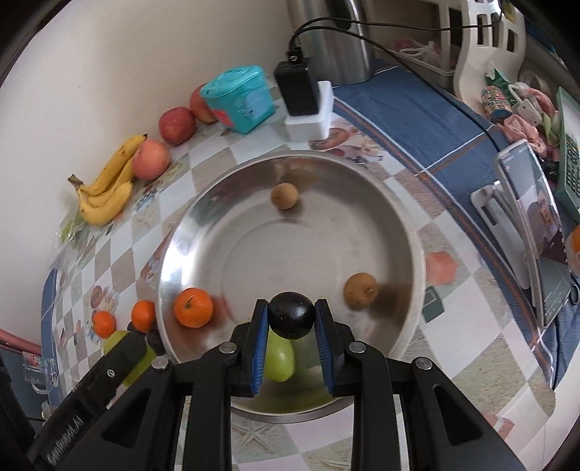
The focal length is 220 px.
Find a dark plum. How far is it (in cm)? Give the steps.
Location: (291, 314)
Edges: (291, 291), (291, 340)
Size in pixels = 340 − 291 = 49 px
True size ≈ 2.6 cm
Depth = focal length × true size / size in pixels = 220 × 2.6 / 49 = 11.7 cm
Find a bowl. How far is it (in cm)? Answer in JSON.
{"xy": [409, 238], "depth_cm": 14.0}
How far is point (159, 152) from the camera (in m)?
0.295
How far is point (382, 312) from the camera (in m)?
0.151
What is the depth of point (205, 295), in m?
0.187
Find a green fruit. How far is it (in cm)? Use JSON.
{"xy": [279, 356], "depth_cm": 13.7}
